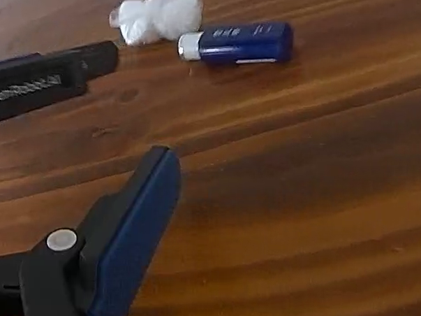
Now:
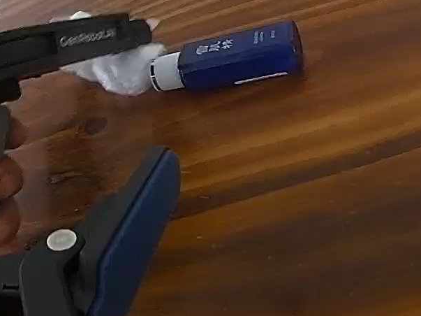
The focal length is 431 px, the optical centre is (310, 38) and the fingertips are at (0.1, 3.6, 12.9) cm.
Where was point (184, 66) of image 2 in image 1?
[203, 44]
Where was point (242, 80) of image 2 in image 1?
[242, 60]
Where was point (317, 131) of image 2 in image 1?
[298, 93]
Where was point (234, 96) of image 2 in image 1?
[237, 71]
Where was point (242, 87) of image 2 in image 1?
[243, 65]
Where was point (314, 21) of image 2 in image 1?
[302, 19]
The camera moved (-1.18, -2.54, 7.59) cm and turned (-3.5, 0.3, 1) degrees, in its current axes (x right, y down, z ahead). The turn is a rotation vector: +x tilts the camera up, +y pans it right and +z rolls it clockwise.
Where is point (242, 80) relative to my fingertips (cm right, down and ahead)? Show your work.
Match in image 1: (242, 60)
Lens distortion: small
With the camera's turn undone = (242, 60) rotated by (3.5, -0.3, -1) degrees = (240, 35)
Disparity in y = 35 − 80 = -45 px
Pixels from centre = 35 − 38 = -3 px
Depth = (focal length × move down − pixels from centre × move ahead) ÷ disparity = (431 × (-2.54) − (-3) × 7.59) ÷ (-45) = (-1094.74 − (-22.77)) ÷ (-45) = -1071.97 ÷ (-45) = 23.8 cm
Right of the camera = (x − centre x) × depth ÷ focal length = (242 − 310) × 23.8 ÷ 431 = -3.8 cm
Down from the camera = (y − centre y) × depth ÷ focal length = (80 − 38) × 23.8 ÷ 431 = 2.3 cm
Offset = (right, down, depth) − fingertips = (-3.8, 2.3, 23.8) − (0.1, 3.6, 12.9) = (-3.9, -1.3, 10.9) cm
Would the fingertips close on that exact spot? no
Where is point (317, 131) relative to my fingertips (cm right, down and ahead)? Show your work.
Match in image 1: (298, 93)
Lens distortion: small
With the camera's turn undone = (298, 93) rotated by (3.5, -0.3, -1) degrees = (297, 67)
Disparity in y = 67 − 131 = -64 px
Pixels from centre = 67 − 38 = 29 px
Depth = (focal length × move down − pixels from centre × move ahead) ÷ disparity = (431 × (-2.54) − 29 × 7.59) ÷ (-64) = (-1094.74 − 220.11) ÷ (-64) = -1314.85 ÷ (-64) = 20.5 cm
Right of the camera = (x − centre x) × depth ÷ focal length = (317 − 310) × 20.5 ÷ 431 = 0.3 cm
Down from the camera = (y − centre y) × depth ÷ focal length = (131 − 38) × 20.5 ÷ 431 = 4.4 cm
Offset = (right, down, depth) − fingertips = (0.3, 4.4, 20.5) − (0.1, 3.6, 12.9) = (0.2, 0.8, 7.6) cm
Would the fingertips close on that exact spot? no
